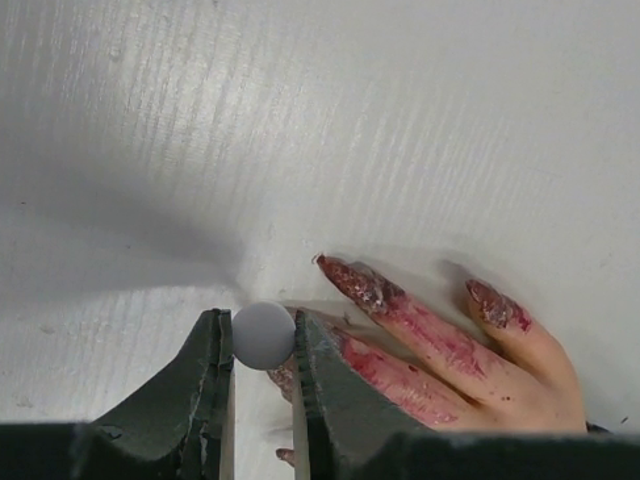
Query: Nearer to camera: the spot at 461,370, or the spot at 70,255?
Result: The spot at 70,255
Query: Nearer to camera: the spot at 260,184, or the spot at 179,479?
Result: The spot at 179,479
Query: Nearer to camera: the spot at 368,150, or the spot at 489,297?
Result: The spot at 368,150
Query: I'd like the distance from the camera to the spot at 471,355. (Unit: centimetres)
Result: 20 cm
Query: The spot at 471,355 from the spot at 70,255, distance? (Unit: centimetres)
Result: 13 cm
